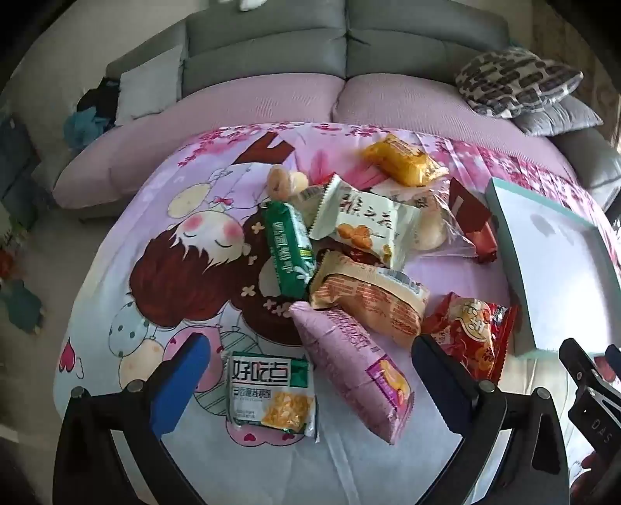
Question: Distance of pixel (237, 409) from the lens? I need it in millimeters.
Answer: Depth: 136 mm.

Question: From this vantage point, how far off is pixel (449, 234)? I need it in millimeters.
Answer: 186 mm, roughly.

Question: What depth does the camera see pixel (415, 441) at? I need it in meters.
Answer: It's 0.130 m away.

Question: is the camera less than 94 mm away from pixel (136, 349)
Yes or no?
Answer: No.

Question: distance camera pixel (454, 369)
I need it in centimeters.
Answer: It's roughly 7.2 cm from the lens.

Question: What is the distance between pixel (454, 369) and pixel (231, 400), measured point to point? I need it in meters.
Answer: That's roughly 0.139 m.

